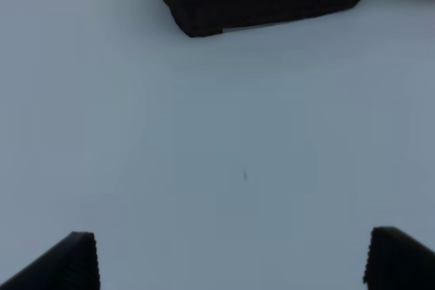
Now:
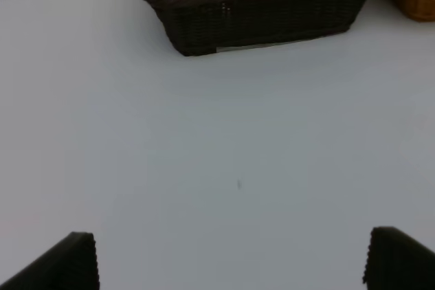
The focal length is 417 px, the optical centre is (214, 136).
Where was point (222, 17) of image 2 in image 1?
[228, 1]
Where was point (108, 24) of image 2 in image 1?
[113, 3]
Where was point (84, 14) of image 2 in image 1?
out of view
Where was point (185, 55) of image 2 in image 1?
[190, 36]
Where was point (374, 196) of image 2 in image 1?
[374, 182]
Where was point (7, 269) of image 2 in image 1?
[38, 255]
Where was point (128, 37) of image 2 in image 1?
[135, 17]
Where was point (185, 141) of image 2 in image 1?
[194, 129]
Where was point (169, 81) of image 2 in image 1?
[177, 65]
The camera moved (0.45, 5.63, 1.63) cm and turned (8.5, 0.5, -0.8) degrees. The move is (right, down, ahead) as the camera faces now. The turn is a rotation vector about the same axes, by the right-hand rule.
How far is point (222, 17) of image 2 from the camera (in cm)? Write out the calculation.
Same point in image 1: (228, 1)
Lens distortion: small
With the camera's turn undone = (228, 1) rotated by (-8.5, -0.5, 0.8) degrees = (225, 67)
Parallax in y = 67 − 17 = 50 px
Pixels from centre = 67 − 136 = -69 px
Depth = (focal length × move down − pixels from centre × move ahead) ÷ parallax = (417 × 5.63 − (-69) × 1.63) ÷ 50 = (2347.71 − (-112.47)) ÷ 50 = 2460.18 ÷ 50 = 49.2 cm
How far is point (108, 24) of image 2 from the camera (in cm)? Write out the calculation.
Same point in image 1: (113, 3)
Lens distortion: small
With the camera's turn undone = (113, 3) rotated by (-8.5, -0.5, 0.8) degrees = (114, 67)
Parallax in y = 67 − 24 = 43 px
Pixels from centre = 67 − 136 = -69 px
Depth = (focal length × move down − pixels from centre × move ahead) ÷ parallax = (417 × 5.63 − (-69) × 1.63) ÷ 43 = (2347.71 − (-112.47)) ÷ 43 = 2460.18 ÷ 43 = 57.2 cm
